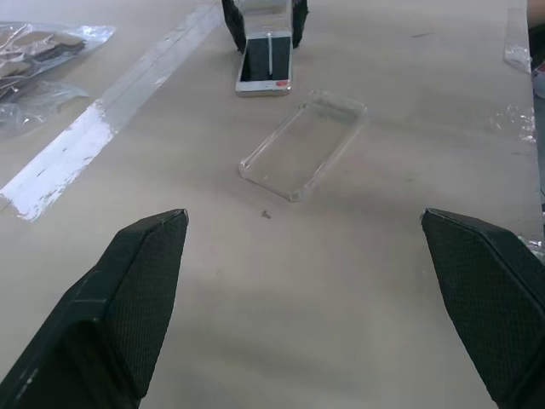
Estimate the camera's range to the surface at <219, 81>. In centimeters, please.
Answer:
31.6 cm.
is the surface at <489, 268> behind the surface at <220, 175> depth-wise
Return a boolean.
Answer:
False
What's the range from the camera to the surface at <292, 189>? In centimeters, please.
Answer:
23.1 cm.
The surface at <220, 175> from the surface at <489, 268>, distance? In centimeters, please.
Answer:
19.5 cm.
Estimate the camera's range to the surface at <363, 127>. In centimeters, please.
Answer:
26.9 cm.
